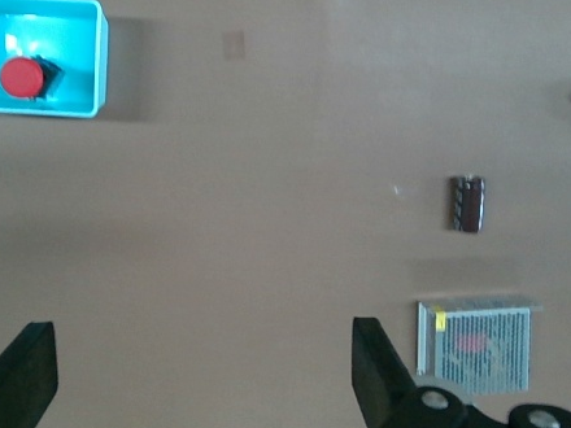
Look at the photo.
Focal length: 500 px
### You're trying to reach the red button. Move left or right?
Left.

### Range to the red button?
46 centimetres.

